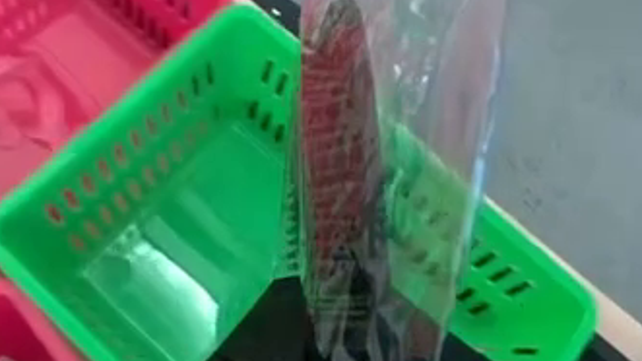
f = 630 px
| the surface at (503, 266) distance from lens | 213 millimetres |
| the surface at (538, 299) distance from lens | 210 millimetres |
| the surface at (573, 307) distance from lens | 199 millimetres |
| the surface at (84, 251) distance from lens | 215 millimetres |
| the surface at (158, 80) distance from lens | 195 millimetres |
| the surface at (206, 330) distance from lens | 224 millimetres |
